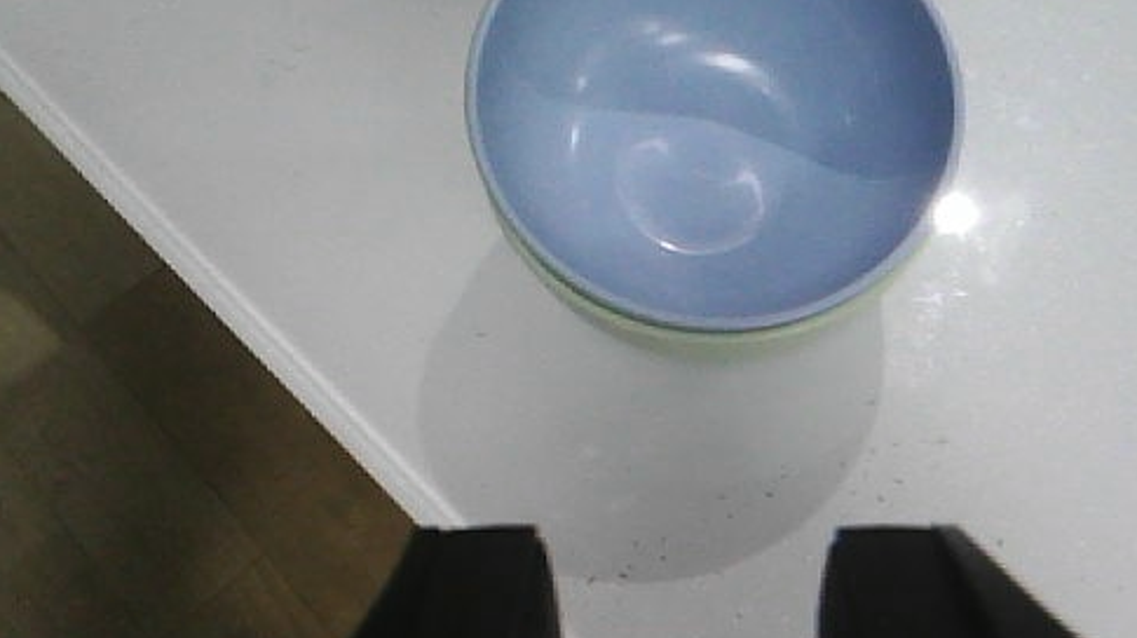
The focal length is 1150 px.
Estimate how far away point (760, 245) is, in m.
0.367
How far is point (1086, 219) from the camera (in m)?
0.391
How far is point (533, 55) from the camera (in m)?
0.344
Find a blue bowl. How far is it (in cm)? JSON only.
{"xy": [711, 97], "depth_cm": 38.1}
